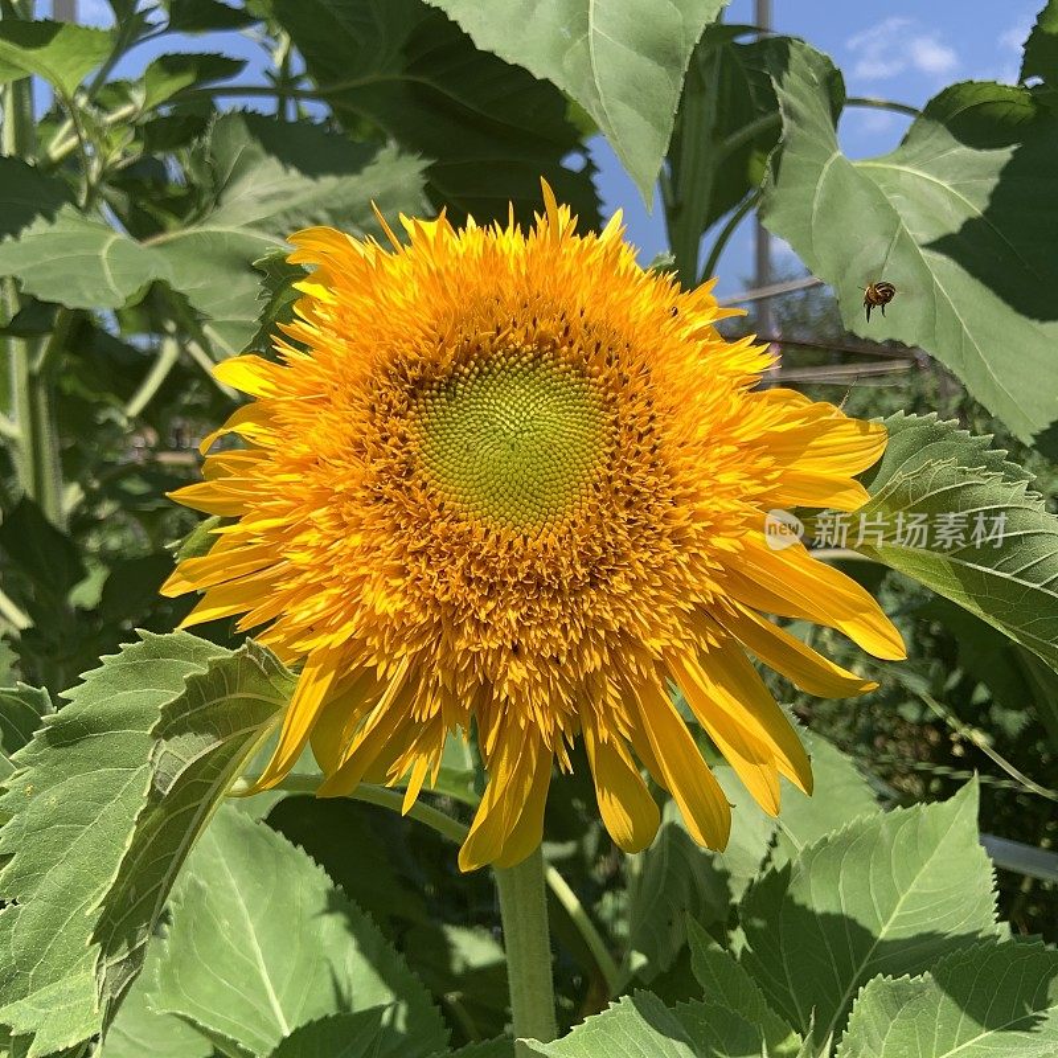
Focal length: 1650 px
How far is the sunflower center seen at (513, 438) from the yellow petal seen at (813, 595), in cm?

About 8 centimetres.

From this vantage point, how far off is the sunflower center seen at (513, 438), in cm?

About 39 centimetres.

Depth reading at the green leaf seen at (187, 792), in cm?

About 35 centimetres.

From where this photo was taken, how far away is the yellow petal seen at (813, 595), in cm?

About 38 centimetres.

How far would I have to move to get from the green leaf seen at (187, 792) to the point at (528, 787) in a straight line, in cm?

About 7 centimetres.

